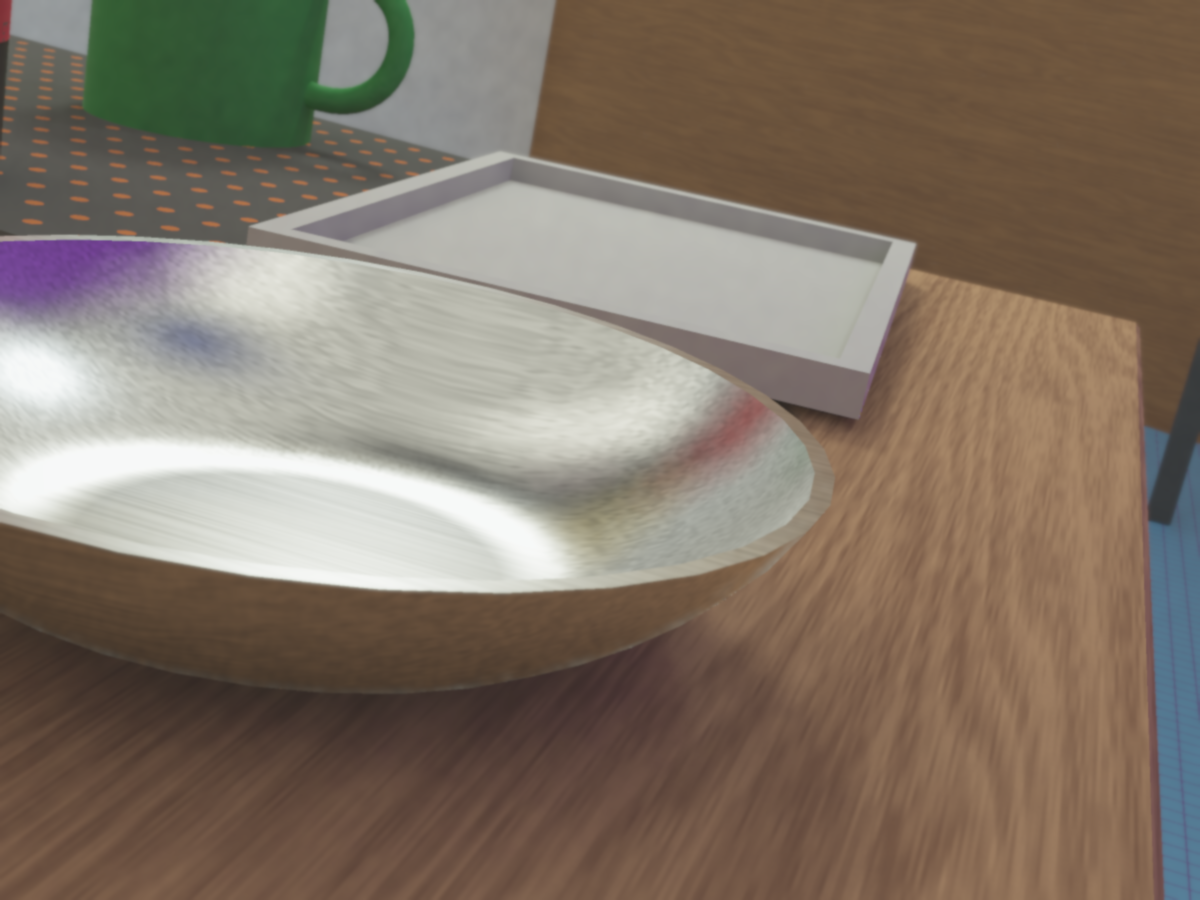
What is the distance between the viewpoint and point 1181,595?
274.8 centimetres

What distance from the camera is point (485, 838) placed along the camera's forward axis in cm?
19.0

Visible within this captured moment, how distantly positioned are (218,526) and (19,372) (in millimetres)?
48

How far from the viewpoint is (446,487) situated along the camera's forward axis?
0.938ft

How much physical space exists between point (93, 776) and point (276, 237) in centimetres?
24.2

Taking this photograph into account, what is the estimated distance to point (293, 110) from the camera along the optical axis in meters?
0.60

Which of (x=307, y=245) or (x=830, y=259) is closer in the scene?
(x=307, y=245)

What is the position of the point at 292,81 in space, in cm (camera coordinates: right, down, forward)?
(-11.2, -13.4, 59.8)

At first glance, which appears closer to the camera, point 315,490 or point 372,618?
point 372,618

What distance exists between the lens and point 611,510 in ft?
0.89

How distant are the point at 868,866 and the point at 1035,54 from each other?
3963 millimetres

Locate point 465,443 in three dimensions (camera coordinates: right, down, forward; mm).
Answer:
(-24, -1, 294)

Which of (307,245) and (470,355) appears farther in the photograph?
(307,245)

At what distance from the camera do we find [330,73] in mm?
4133

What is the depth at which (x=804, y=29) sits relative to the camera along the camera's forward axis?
4.26 meters

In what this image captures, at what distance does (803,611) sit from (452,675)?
9.8 cm

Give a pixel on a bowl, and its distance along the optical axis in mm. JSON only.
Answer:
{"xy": [364, 470], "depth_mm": 288}

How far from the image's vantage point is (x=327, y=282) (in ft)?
1.01
